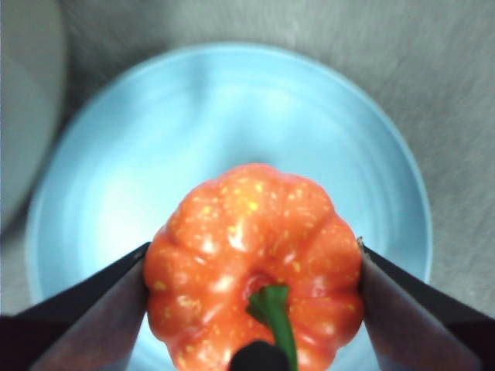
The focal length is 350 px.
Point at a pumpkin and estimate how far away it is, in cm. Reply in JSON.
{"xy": [254, 263], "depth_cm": 10.2}
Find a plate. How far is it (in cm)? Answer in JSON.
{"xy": [109, 178], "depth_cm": 19.7}
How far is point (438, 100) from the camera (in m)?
0.22
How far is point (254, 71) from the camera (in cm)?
19.5
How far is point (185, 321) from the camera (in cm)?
10.0
